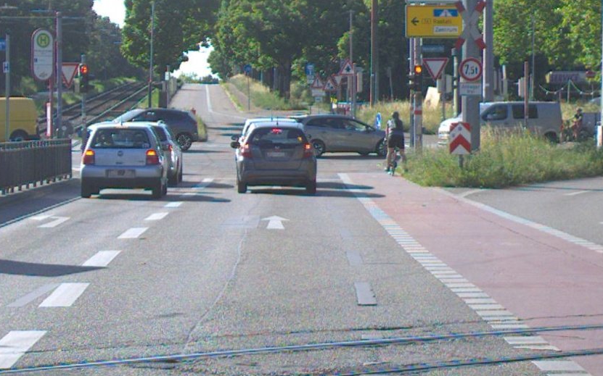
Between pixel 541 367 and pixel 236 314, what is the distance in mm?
4578

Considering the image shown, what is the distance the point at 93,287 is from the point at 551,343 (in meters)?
6.32

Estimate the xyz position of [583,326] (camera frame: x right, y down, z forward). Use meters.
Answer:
(1.97, 0.96, 17.37)

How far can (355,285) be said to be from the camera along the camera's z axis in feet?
71.3

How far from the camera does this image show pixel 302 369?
1445 cm

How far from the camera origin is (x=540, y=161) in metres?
62.3

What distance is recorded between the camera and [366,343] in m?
16.0

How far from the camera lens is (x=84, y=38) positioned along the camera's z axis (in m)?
60.8

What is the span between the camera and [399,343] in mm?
16060

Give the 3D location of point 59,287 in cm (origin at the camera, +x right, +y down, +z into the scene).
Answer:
(-209, 86, 2149)

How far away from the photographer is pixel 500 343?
52.8 feet

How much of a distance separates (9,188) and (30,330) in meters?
26.3

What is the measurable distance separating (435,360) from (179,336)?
228 centimetres

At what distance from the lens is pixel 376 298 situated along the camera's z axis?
20.2 metres

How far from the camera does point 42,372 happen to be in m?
14.3

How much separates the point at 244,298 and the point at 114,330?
3473mm

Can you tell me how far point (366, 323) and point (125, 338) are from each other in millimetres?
1959

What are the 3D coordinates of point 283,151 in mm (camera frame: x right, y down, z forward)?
(-379, -768, 52191)
